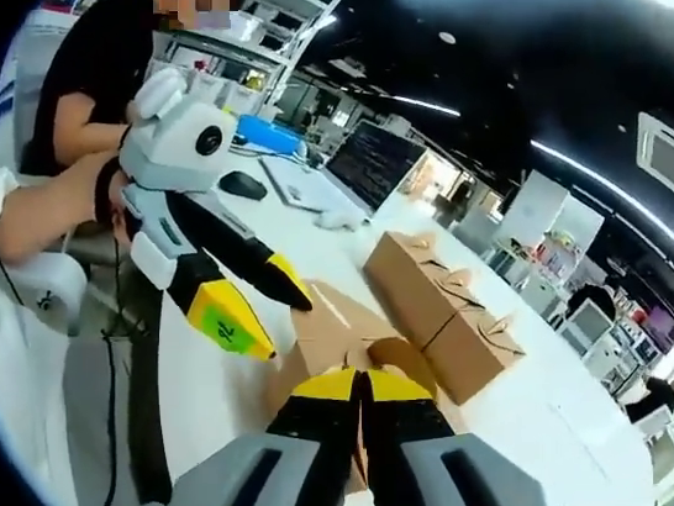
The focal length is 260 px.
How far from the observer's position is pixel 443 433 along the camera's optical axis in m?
0.061

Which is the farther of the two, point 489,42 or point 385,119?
point 385,119

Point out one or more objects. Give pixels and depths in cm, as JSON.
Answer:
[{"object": "mouse", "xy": [252, 184], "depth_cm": 48.8}, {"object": "monitor", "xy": [375, 163], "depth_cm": 73.0}, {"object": "box", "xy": [328, 335], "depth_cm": 17.6}]

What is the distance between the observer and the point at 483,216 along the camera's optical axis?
289.0 cm

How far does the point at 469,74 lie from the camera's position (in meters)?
2.708

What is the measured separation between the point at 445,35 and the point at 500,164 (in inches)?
127.90

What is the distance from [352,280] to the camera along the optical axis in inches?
16.33

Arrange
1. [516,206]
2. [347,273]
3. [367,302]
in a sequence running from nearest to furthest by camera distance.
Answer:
[367,302] → [347,273] → [516,206]

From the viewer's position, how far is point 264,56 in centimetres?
147.2

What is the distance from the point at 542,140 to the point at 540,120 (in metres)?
0.559

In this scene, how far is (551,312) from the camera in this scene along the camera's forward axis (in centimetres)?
230.2

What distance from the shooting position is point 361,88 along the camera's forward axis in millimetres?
4894

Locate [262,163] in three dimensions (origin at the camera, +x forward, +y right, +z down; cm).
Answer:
(73.2, -22.9, -26.7)

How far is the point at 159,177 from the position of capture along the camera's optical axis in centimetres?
12.6

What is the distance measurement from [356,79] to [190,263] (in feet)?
19.594

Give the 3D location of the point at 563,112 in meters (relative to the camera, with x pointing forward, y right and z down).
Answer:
(1.898, 2.715, -1.726)

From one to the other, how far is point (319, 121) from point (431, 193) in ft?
9.408

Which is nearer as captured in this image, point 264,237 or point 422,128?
point 264,237
